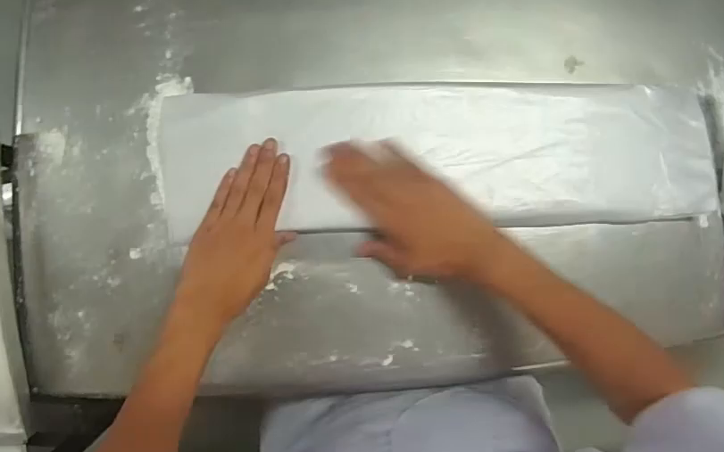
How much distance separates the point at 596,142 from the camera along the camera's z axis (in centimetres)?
54.1

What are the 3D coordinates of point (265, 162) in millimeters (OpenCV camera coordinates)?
(-90, -60, 506)

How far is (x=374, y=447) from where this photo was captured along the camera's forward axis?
0.480 meters

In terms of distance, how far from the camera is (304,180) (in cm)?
51.2

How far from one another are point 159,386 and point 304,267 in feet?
0.611

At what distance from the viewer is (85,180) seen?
50.9 cm

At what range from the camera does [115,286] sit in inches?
19.96

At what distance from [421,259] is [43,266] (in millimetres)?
385

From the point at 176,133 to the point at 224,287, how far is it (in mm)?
170

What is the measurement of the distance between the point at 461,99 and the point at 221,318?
309 mm

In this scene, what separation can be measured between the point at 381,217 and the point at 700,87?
451mm

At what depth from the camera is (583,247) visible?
1.827ft

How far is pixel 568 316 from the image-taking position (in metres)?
0.430

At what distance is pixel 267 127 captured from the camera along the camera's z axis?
521 mm

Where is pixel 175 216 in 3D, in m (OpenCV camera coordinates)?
(-0.182, -0.009, 0.516)

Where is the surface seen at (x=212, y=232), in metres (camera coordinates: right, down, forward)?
(-0.136, 0.006, 0.486)

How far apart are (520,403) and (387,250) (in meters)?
0.222

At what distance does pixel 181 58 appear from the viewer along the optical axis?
20.62 inches
